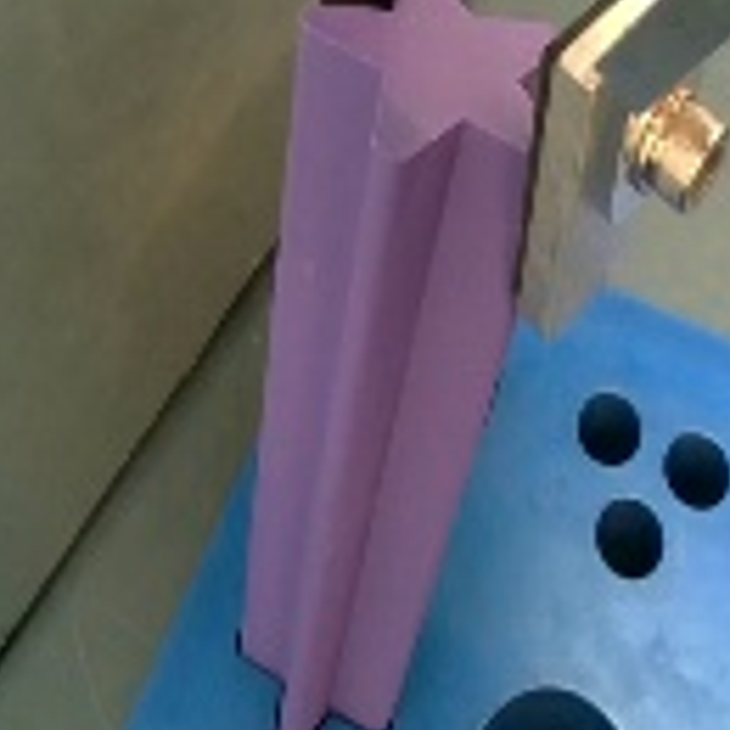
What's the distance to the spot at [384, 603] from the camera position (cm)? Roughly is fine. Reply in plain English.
In this image, the depth of the spot at [384, 603] is roughly 20 centimetres.

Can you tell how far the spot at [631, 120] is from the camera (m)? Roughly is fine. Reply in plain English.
The spot at [631, 120] has a depth from the camera of 0.11 metres.

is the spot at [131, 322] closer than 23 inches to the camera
Yes.

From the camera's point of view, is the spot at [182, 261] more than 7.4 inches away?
Yes.

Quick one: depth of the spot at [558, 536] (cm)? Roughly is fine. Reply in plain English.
Looking through the camera, the spot at [558, 536] is about 25 centimetres away.

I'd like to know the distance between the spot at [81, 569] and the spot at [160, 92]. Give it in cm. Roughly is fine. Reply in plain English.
The spot at [160, 92] lies at a distance from the spot at [81, 569] of about 13 centimetres.

